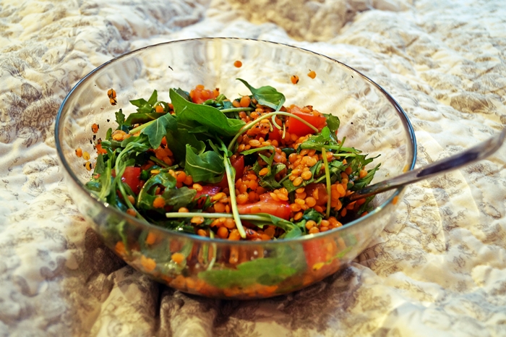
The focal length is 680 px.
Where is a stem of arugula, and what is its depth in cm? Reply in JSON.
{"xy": [220, 215], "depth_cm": 39.1}
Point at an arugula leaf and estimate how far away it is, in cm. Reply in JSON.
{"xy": [259, 269], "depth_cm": 36.1}
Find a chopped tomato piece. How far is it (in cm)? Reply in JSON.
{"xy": [267, 207], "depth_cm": 40.7}
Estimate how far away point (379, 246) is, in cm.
44.5
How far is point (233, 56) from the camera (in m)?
0.551
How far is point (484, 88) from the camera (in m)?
0.585
